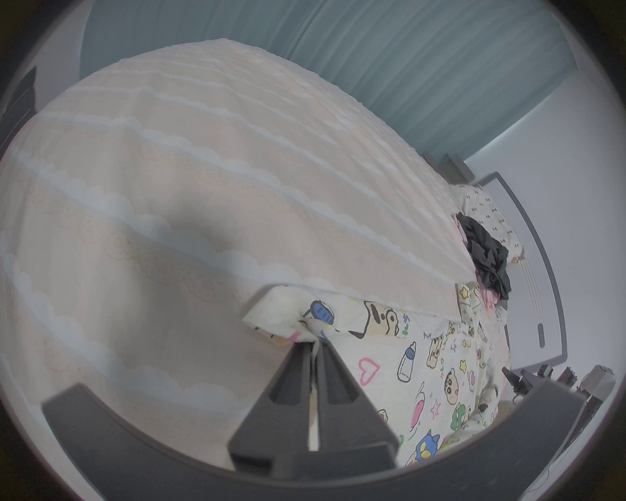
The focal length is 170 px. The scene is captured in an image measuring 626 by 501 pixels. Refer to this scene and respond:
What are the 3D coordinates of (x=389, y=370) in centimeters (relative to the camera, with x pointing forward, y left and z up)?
(11.4, -6.3, -9.9)

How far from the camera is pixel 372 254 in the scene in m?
0.17

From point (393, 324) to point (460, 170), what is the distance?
71.61 inches

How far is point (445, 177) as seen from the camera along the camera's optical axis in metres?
1.18

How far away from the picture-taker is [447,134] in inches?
39.00

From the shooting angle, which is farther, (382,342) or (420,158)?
(420,158)

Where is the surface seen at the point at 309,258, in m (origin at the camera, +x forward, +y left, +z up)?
(0.125, 0.002, -0.006)

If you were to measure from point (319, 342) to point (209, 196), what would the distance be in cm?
11.4

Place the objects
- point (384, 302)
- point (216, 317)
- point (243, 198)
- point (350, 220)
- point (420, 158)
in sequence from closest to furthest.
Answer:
point (216, 317)
point (243, 198)
point (384, 302)
point (350, 220)
point (420, 158)

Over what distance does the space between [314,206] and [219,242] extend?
0.290 ft

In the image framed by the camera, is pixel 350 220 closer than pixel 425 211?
Yes

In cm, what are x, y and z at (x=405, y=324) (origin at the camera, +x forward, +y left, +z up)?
(13.5, -8.4, -6.7)

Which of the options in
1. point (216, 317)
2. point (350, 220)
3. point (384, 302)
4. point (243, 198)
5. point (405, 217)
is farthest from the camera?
point (405, 217)

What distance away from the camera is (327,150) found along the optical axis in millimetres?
215

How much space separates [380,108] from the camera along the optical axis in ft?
2.86

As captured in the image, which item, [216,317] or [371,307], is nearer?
[216,317]

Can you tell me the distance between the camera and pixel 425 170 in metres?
0.67

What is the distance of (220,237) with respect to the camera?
0.10 m

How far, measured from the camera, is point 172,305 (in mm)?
68

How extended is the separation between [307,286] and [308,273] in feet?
0.03

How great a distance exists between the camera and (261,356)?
0.08 m

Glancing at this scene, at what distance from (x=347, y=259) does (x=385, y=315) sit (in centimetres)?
5.6

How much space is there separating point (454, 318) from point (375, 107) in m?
1.25
